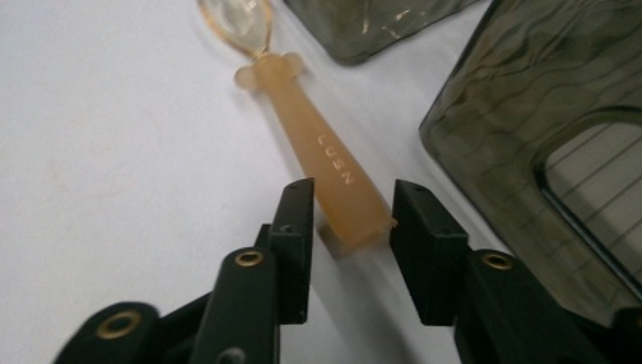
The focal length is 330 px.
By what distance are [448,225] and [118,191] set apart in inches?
4.24

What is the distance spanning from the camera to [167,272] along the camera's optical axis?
10.4 centimetres

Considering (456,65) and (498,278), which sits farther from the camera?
(456,65)

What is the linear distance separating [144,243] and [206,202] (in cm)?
2.3

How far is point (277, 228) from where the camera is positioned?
6.9cm

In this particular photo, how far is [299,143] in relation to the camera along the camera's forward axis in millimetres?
100

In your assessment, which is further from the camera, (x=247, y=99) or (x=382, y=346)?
(x=247, y=99)

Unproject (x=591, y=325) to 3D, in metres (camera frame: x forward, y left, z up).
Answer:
(0.058, -0.048, -0.025)

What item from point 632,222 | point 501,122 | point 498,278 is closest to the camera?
point 498,278

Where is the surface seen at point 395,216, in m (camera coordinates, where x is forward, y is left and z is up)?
(0.088, -0.020, -0.009)

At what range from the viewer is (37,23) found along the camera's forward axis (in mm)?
144

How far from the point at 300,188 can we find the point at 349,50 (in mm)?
71

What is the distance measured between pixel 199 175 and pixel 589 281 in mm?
121

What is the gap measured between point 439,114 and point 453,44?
0.057 meters

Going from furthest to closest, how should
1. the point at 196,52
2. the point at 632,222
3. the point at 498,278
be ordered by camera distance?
1. the point at 196,52
2. the point at 632,222
3. the point at 498,278

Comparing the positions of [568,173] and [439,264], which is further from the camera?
[568,173]

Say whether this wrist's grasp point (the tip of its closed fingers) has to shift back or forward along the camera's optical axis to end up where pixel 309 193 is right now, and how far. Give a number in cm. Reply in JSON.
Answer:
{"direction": "back", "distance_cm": 2.9}

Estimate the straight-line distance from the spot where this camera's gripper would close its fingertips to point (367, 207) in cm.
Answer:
2.5

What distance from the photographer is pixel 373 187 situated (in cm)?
9.2

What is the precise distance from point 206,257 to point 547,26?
0.348 feet

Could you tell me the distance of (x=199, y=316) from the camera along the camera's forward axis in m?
0.062

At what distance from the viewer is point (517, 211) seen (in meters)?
0.095

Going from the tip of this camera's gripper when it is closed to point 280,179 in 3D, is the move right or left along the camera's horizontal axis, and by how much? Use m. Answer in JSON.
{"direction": "left", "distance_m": 0.023}

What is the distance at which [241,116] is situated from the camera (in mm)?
127

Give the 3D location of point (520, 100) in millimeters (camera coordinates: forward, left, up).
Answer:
(76, -46, 19)

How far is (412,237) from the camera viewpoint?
0.077 m

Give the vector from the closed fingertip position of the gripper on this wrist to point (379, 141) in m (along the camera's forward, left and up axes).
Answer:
(0.011, -0.013, 0.021)
